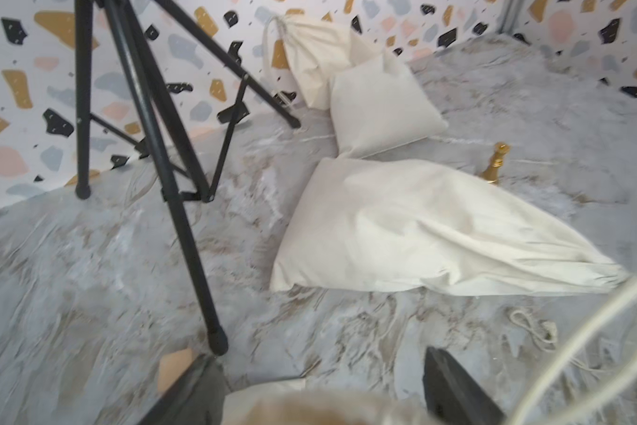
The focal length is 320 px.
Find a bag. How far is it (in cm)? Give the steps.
Pixel: (400, 226)
Opposite edges: (289, 223), (576, 231)
Size in pixels = √((576 − 289)² + (231 − 223)²) = 287 px
True size ≈ 26.0 cm
Depth = focal length × true size / size in pixels = 320 × 26.0 / 287 = 29.0 cm
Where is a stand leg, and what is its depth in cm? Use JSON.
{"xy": [126, 45], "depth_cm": 23.2}
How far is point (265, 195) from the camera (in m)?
0.446
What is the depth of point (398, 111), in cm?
44.2
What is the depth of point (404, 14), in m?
0.613
